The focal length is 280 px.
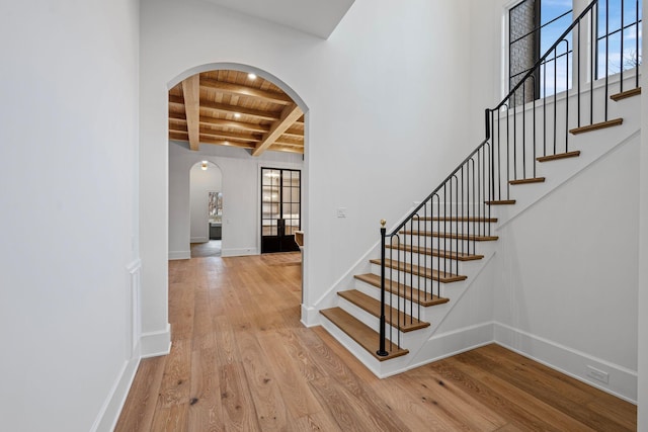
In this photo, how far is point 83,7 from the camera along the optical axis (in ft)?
4.30

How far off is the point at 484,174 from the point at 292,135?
15.0 ft

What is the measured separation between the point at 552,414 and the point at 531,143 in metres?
2.80

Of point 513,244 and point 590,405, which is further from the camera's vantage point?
point 513,244

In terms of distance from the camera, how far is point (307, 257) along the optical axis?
10.2ft

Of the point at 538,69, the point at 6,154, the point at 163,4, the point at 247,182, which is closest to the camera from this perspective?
the point at 6,154

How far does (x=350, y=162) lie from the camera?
3334 mm

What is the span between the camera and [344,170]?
3.29m

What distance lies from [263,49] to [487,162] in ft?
9.82

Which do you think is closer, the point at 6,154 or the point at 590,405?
the point at 6,154

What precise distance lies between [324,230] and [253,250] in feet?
18.3

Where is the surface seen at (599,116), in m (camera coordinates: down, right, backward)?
(-0.95, 2.65, -2.73)

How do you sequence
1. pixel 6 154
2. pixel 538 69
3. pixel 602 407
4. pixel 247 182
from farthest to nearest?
pixel 247 182 → pixel 538 69 → pixel 602 407 → pixel 6 154

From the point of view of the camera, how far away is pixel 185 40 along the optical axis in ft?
8.43

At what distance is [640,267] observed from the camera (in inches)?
42.4

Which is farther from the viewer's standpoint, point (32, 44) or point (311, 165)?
point (311, 165)

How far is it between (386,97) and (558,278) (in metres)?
2.62

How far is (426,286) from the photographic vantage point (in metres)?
2.60

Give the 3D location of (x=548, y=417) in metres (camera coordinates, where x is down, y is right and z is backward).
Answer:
(1.24, 1.38, -1.76)

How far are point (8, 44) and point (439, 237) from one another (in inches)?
123

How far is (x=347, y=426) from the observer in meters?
1.66

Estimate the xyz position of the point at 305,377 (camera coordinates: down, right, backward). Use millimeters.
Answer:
(1214, -140, -2135)

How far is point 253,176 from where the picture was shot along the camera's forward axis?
8.30m
